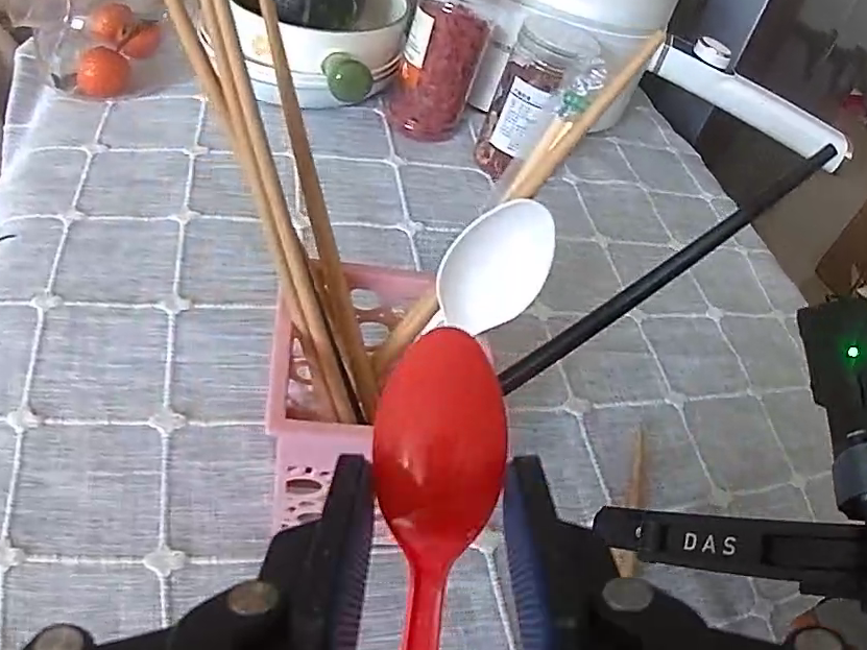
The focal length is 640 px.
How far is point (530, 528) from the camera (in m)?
0.094
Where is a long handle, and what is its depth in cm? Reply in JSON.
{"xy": [420, 645], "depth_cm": 11.2}
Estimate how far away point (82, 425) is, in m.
0.263
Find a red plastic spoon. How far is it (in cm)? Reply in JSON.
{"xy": [438, 433], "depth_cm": 12.2}
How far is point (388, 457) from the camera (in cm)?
12.3
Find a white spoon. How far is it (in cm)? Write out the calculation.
Location: (496, 268)
Opposite edges: (443, 257), (545, 280)
Apparent size = √((545 − 443)² + (280 − 257)²) = 105 px
Real size ≈ 3.5 cm
Distance = focal length × real size ÷ apparent size = 640 × 3.5 ÷ 105 = 21.3 cm
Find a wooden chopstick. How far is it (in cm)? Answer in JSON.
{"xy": [339, 302], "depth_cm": 23.0}
